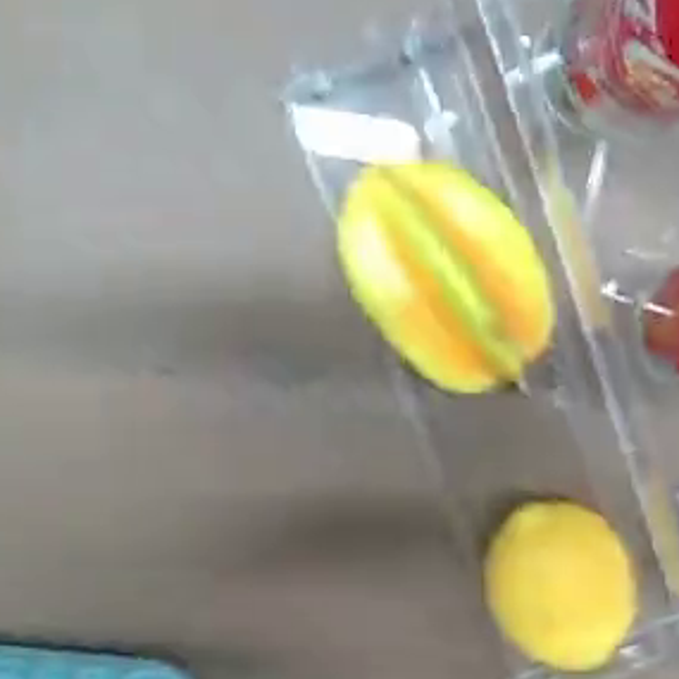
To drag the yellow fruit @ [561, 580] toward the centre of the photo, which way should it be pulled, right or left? Left.
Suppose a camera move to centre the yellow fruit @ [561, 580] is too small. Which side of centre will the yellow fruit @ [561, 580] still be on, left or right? Right.
